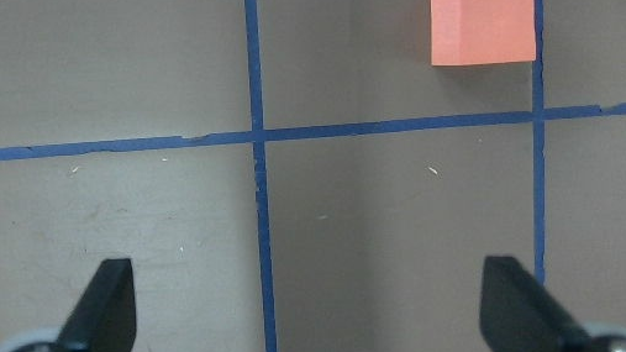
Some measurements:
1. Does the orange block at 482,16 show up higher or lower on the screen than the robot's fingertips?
higher
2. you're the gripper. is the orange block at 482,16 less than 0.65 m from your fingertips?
yes
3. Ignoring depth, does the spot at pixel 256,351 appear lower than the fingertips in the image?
yes
